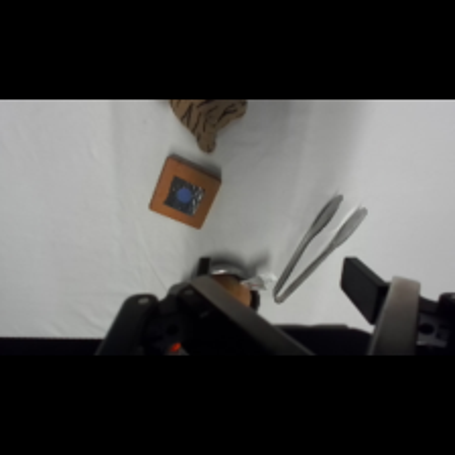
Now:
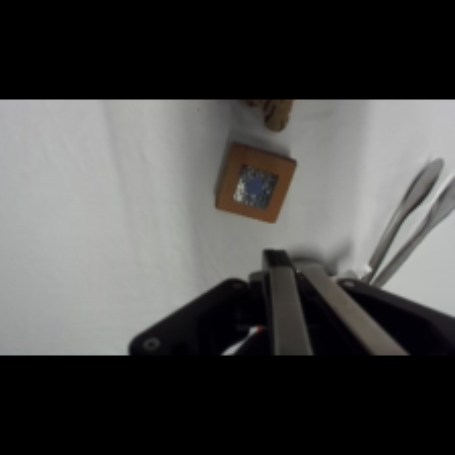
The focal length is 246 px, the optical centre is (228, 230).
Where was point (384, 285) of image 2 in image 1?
[292, 293]
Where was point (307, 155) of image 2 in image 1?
[236, 175]
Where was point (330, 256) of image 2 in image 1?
[250, 263]
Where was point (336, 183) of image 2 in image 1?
[258, 202]
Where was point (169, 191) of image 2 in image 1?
[112, 188]
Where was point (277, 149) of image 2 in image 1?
[210, 166]
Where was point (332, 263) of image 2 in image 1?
[251, 268]
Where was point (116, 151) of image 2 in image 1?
[66, 145]
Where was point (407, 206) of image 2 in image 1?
[314, 230]
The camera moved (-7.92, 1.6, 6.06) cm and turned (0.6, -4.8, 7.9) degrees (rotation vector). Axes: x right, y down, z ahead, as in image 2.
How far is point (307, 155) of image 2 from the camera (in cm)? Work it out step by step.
In image 1: (236, 175)
Lens distortion: small
Without the rotation = (236, 175) rotated by (-0.6, 4.8, -7.9) degrees = (249, 175)
Shift in x = 249 - 307 = -58 px
Pixels from centre = 249 - 228 = 21 px
Depth = (focal length * move right - pixels from centre * move ahead) / shift = (246 * (-7.92) - 21 * 6.06) / (-58) = (-1948.32 - 127.26) / (-58) = -2075.58 / (-58) = 35.8 cm
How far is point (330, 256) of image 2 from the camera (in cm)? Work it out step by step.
In image 1: (250, 263)
Lens distortion: small
Without the rotation = (250, 263) rotated by (-0.6, 4.8, -7.9) degrees = (276, 261)
Shift in x = 276 - 330 = -54 px
Pixels from centre = 276 - 228 = 48 px
Depth = (focal length * move right - pixels from centre * move ahead) / shift = (246 * (-7.92) - 48 * 6.06) / (-54) = (-1948.32 - 290.88) / (-54) = -2239.2 / (-54) = 41.5 cm
